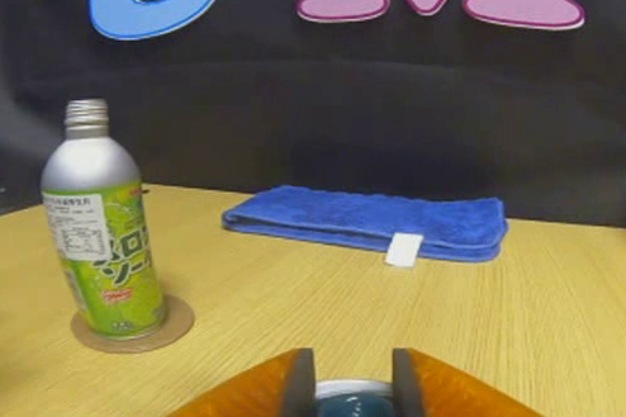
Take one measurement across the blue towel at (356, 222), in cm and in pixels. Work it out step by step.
Actual span ≈ 34.6 cm
Opposite edges: (223, 214), (505, 231)
Span in the image = √((505 - 223)² + (231 - 214)²) = 283 px
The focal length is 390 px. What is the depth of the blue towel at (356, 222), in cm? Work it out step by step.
Distance from the camera = focal length · actual span / span in the image = 390 · 34.6 / 283 = 47.7 cm
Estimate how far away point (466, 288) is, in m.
0.331
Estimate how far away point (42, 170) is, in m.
0.531
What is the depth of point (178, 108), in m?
0.553
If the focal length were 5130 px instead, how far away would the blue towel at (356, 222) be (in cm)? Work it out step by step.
Distance from the camera = focal length · actual span / span in the image = 5130 · 34.6 / 283 = 627.2 cm
